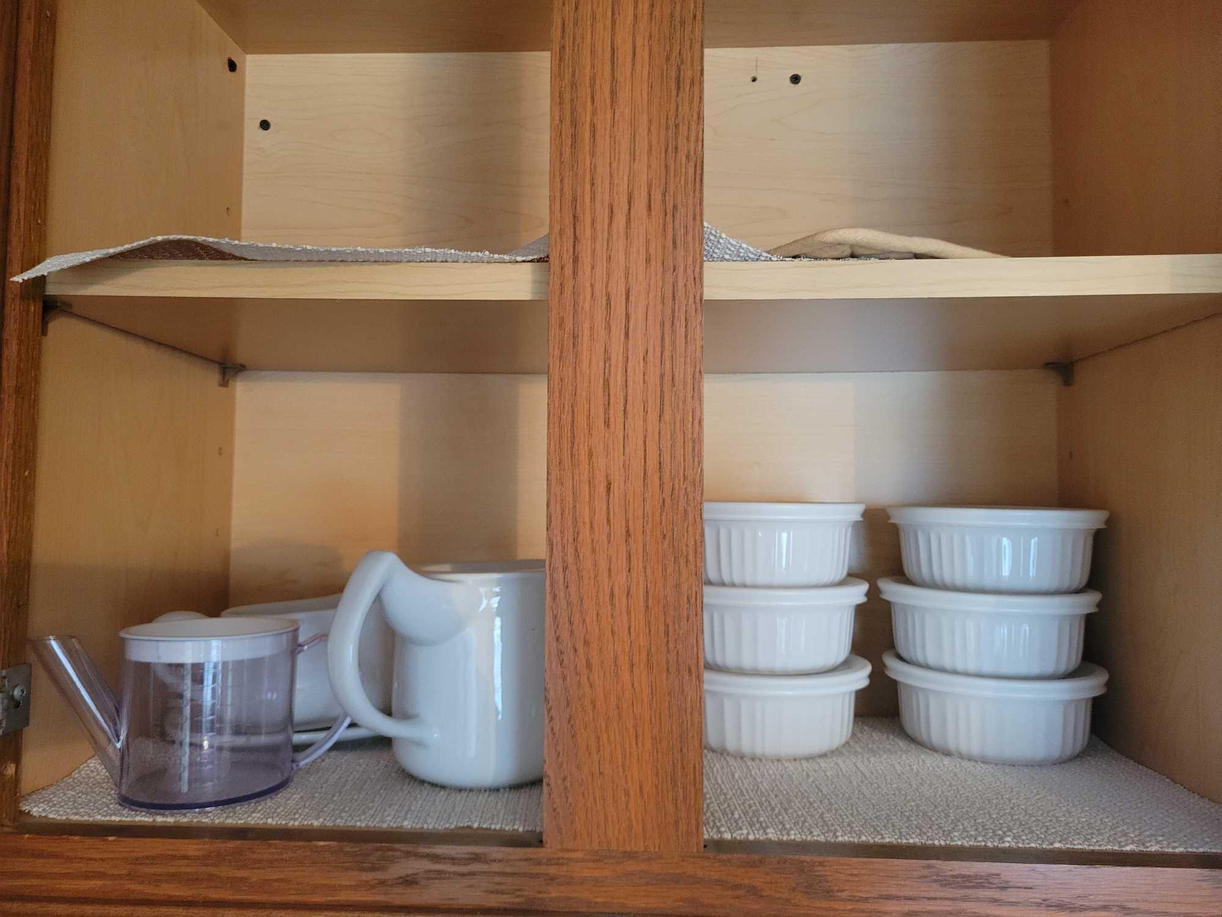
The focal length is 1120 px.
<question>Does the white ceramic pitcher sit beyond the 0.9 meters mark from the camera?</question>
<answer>No.</answer>
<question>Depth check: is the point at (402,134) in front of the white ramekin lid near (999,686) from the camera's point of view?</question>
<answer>No.</answer>
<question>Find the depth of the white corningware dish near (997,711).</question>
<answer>0.661 meters.</answer>
